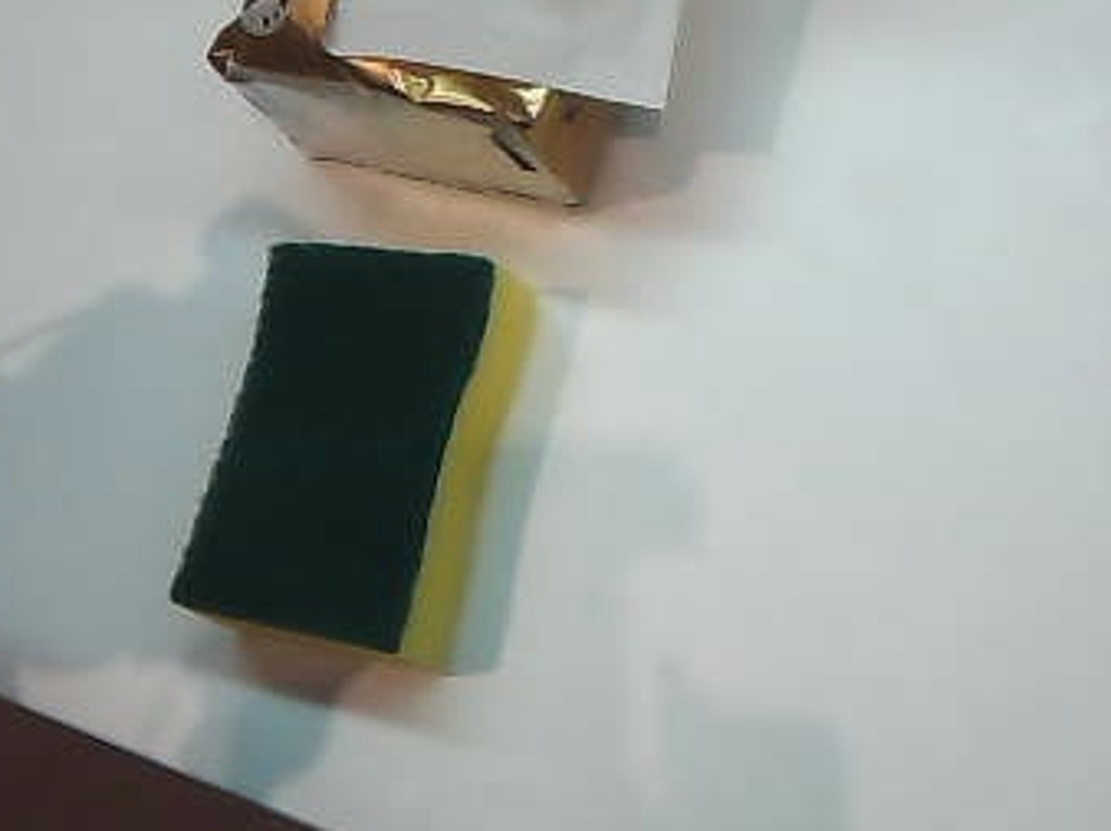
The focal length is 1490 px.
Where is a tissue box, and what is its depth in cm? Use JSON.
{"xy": [425, 119], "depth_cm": 37.6}
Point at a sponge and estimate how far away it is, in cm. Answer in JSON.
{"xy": [336, 523], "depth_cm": 37.5}
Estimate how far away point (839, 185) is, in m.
0.38
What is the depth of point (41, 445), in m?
0.46
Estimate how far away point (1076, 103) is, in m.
0.36
